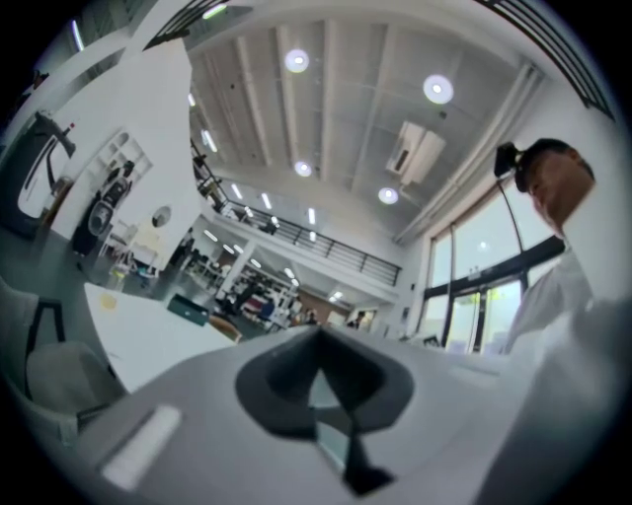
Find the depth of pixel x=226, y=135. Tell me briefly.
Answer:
It's about 5.18 m away.
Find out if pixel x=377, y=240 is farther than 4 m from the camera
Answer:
yes
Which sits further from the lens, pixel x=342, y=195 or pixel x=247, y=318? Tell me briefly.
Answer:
The more distant is pixel x=342, y=195.
